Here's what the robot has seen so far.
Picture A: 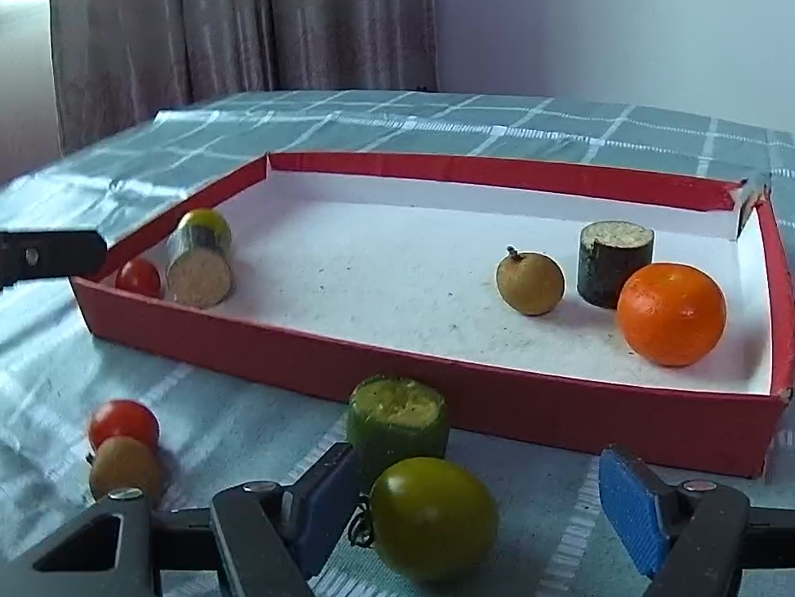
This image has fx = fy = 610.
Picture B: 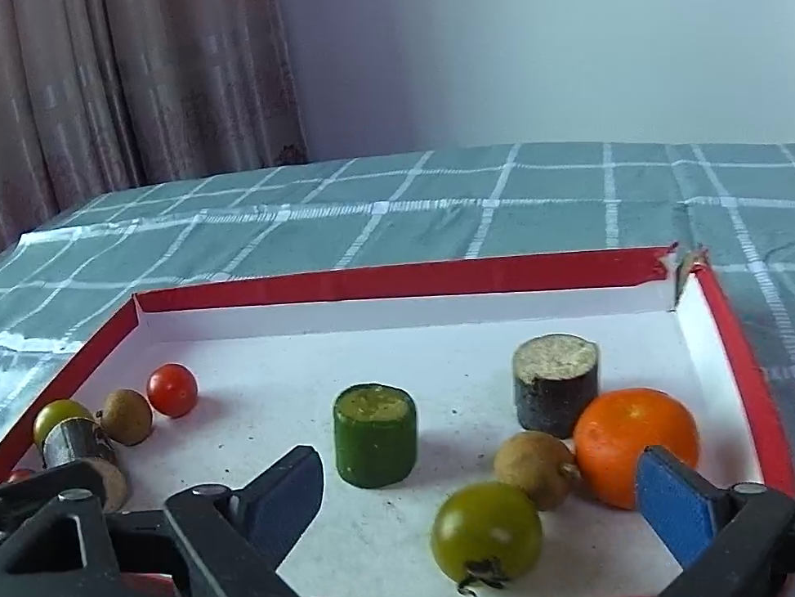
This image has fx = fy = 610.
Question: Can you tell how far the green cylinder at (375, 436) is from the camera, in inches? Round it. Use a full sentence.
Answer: The camera is separated from the green cylinder at (375, 436) by 8 inches.

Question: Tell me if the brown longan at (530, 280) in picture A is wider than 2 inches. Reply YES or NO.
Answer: NO

